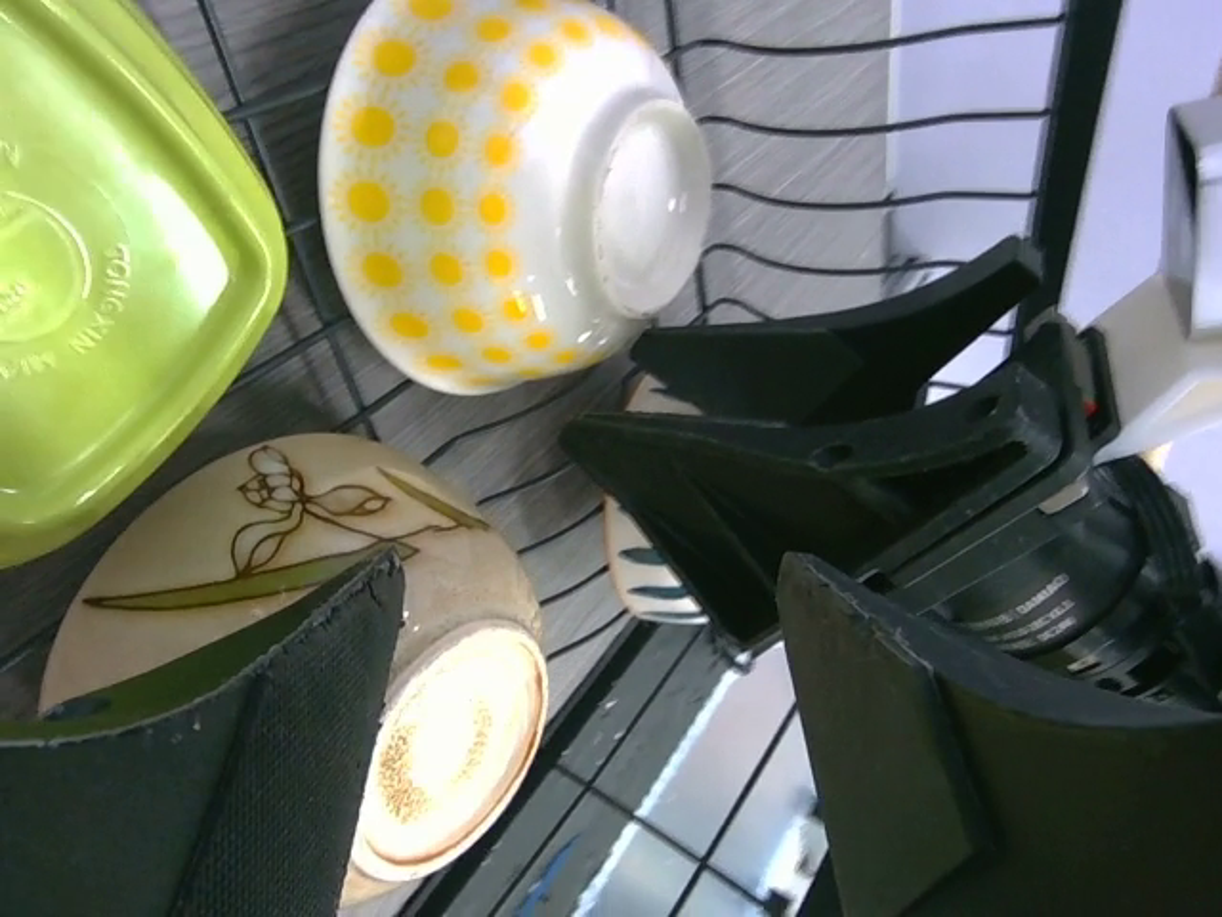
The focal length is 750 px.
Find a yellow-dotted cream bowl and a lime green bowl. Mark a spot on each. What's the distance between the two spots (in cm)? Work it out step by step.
Yellow-dotted cream bowl: pixel (516, 182), depth ≈ 16.9 cm
Lime green bowl: pixel (142, 237), depth ≈ 10.5 cm
Offset across the image ≈ 5.5 cm
Depth offset = 16.9 − 10.5 = 6.4 cm
Total distance = √(offset across the image² + depth offset²) = √(5.5² + 6.4²) = 8.4 cm
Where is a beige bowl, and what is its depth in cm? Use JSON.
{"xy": [260, 526], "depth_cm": 15.3}
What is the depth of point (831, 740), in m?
0.114
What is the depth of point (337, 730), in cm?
10.8
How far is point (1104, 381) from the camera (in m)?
0.169
